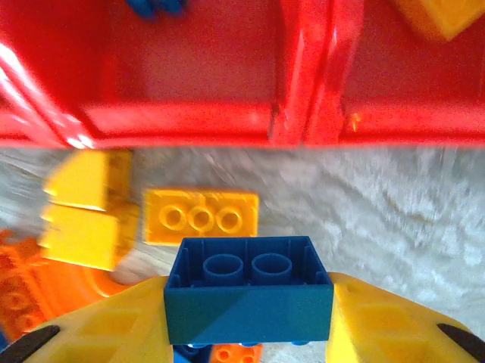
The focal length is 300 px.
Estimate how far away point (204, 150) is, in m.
0.185
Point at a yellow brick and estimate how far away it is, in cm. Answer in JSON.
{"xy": [177, 215], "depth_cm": 16.9}
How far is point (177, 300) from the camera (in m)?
0.078
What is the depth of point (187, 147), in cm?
18.5
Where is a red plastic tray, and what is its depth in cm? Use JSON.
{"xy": [377, 82], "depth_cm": 17.3}
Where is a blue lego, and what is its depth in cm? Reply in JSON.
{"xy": [258, 289], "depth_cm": 7.8}
